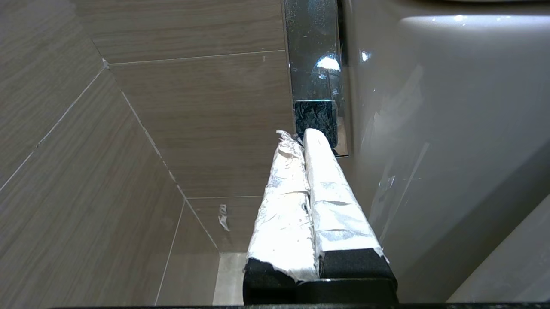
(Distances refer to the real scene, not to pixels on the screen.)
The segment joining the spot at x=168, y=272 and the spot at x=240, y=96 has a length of 42 cm.
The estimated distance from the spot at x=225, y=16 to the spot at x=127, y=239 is 38 cm.
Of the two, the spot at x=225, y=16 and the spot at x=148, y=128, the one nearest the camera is the spot at x=225, y=16.
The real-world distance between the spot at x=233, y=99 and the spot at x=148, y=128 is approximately 14 cm.
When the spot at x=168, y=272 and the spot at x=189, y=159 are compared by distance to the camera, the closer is the spot at x=189, y=159.
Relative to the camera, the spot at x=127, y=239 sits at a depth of 46 cm.
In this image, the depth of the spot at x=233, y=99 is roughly 40 cm.
